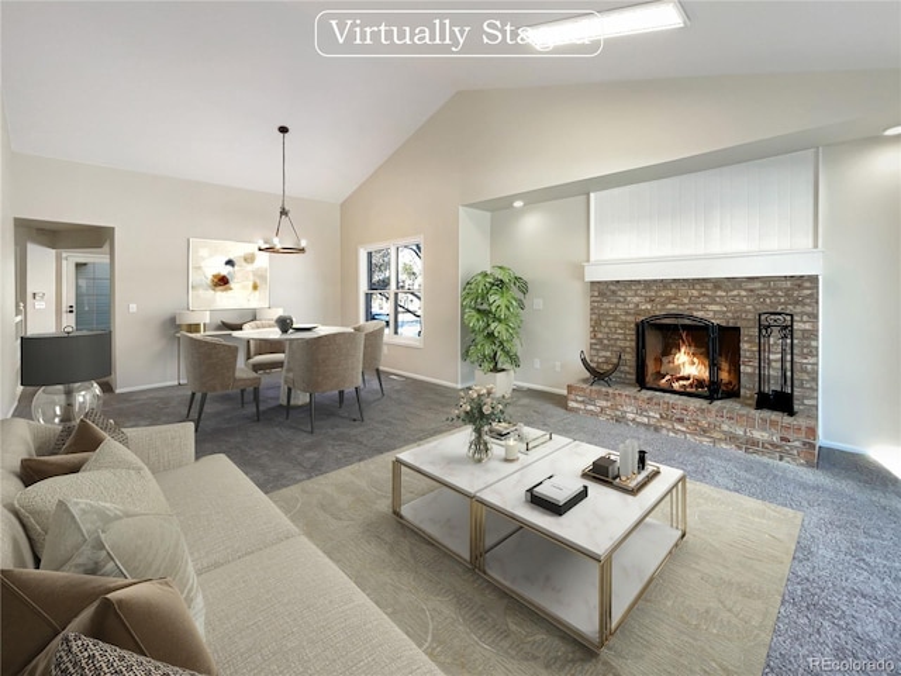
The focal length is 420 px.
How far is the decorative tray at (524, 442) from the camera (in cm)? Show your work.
Endpoints: (493, 445), (552, 434)
True size ≈ 33.8 cm
Size in the image = √((552 - 493)² + (445 - 434)²) = 60 px
Distance from the camera = focal length × true size / size in the image = 420 × 33.8 / 60 = 236.6 cm
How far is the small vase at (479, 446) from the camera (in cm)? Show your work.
Endpoints: (479, 427), (479, 462)
True size ≈ 18.1 cm
Size in the image = 462 - 427 = 35 px
Distance from the camera = focal length × true size / size in the image = 420 × 18.1 / 35 = 217.2 cm
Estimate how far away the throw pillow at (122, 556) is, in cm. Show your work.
Endpoints: (45, 537), (204, 605)
True size ≈ 36.9 cm
Size in the image = √((204 - 45)² + (605 - 537)²) = 173 px
Distance from the camera = focal length × true size / size in the image = 420 × 36.9 / 173 = 89.6 cm
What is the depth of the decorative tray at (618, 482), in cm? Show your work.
Endpoints: (581, 476), (660, 471)
True size ≈ 36.1 cm
Size in the image = √((660 - 581)² + (476 - 471)²) = 79 px
Distance from the camera = focal length × true size / size in the image = 420 × 36.1 / 79 = 191.9 cm
